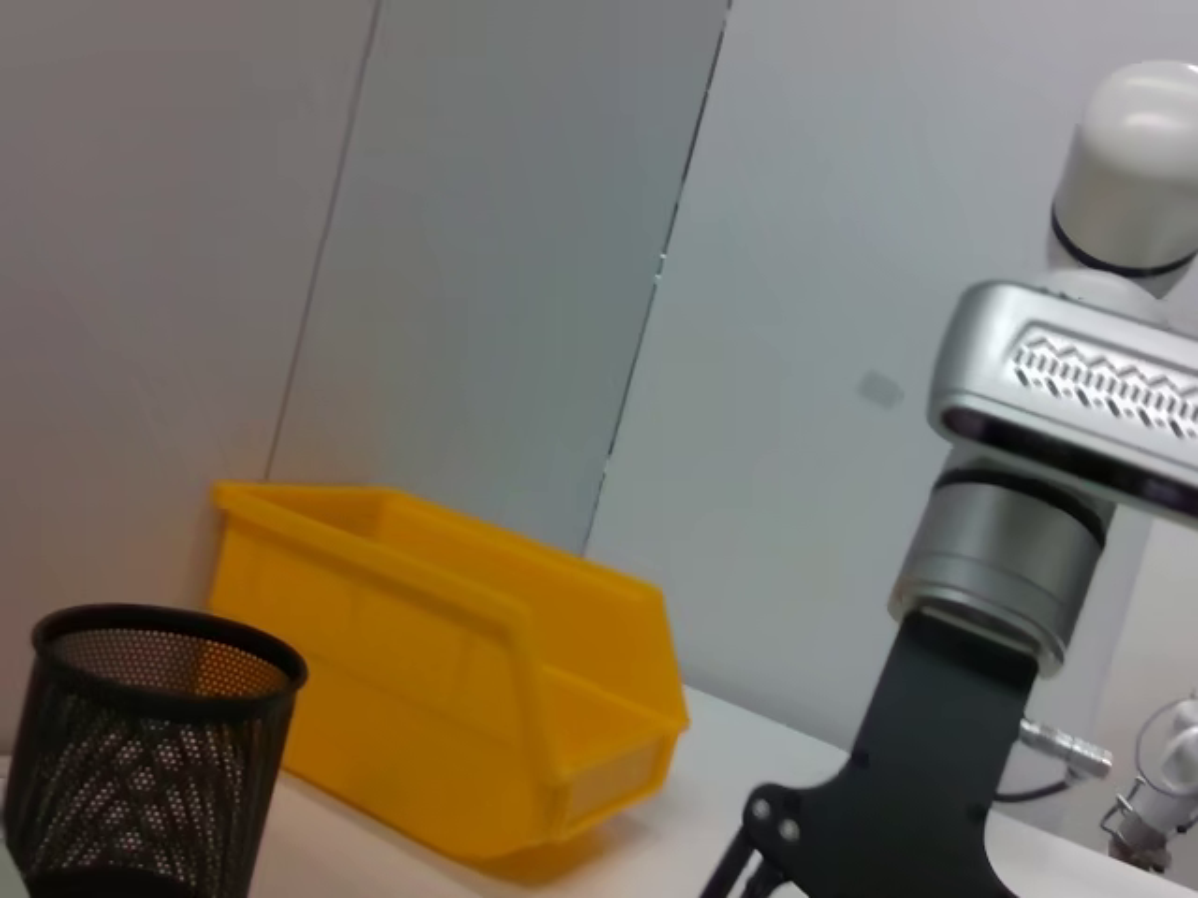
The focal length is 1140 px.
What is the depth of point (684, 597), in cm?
91.7
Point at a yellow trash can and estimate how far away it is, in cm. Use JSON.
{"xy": [452, 683], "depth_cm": 48.8}
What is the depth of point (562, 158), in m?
0.752
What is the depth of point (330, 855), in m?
0.472
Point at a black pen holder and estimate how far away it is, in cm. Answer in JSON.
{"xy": [141, 751], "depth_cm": 32.5}
